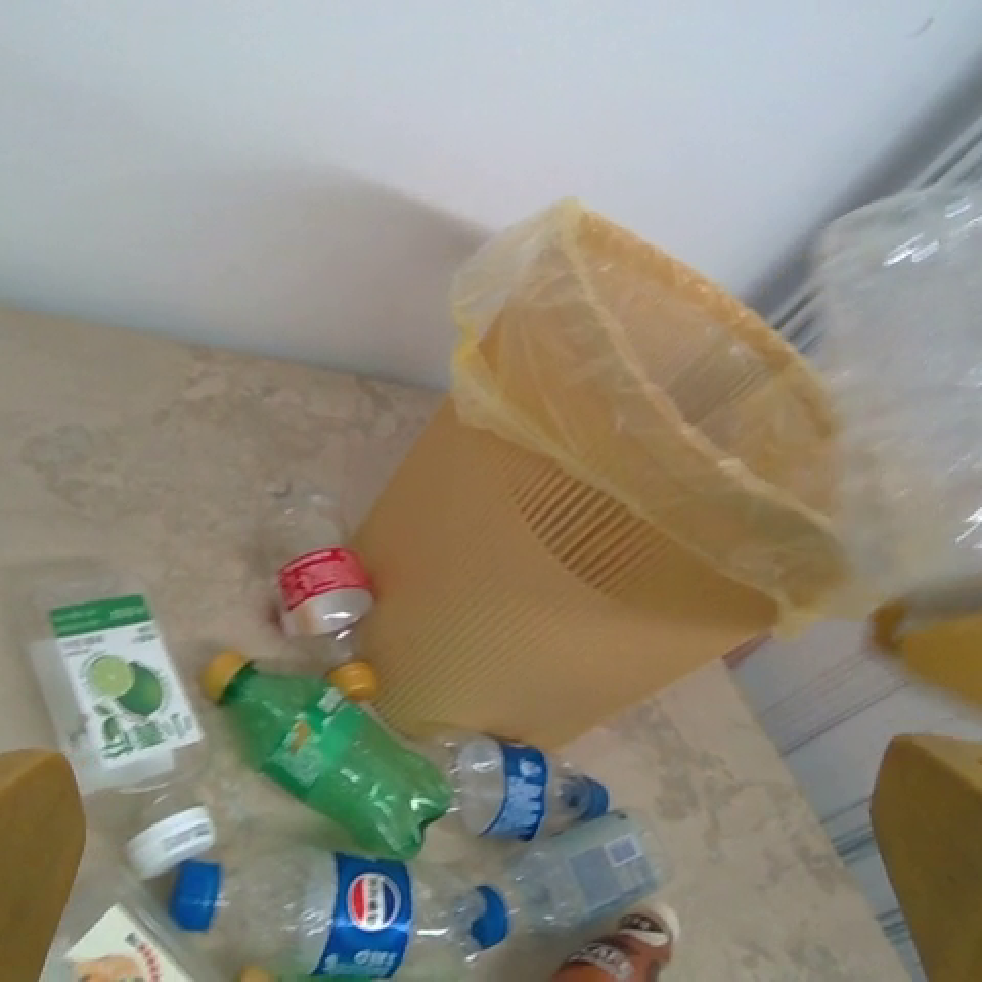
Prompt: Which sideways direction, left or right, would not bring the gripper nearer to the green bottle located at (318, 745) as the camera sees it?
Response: right

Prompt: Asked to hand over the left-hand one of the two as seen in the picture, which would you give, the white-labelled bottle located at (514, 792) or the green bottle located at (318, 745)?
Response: the green bottle

